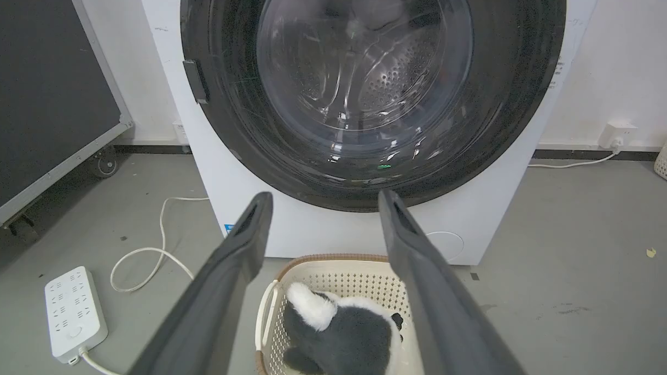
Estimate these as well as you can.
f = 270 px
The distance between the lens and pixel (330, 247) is 62.6 cm.
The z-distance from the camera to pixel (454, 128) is 39.3 cm.
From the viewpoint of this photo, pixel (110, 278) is 67.3 cm away.
